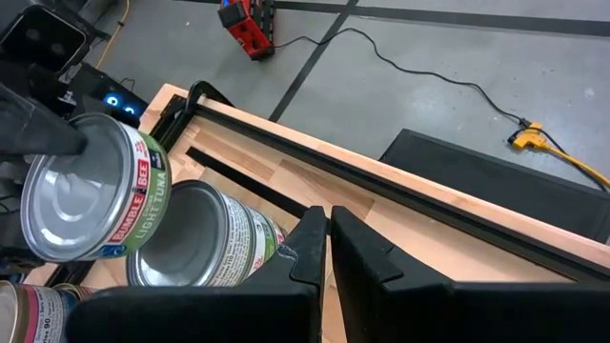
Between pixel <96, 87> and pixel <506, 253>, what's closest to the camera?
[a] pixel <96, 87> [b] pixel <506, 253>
b
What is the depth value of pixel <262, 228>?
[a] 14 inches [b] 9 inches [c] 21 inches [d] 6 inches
b
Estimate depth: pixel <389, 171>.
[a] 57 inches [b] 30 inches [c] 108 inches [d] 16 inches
d
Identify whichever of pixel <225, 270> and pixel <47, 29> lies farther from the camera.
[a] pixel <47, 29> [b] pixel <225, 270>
a
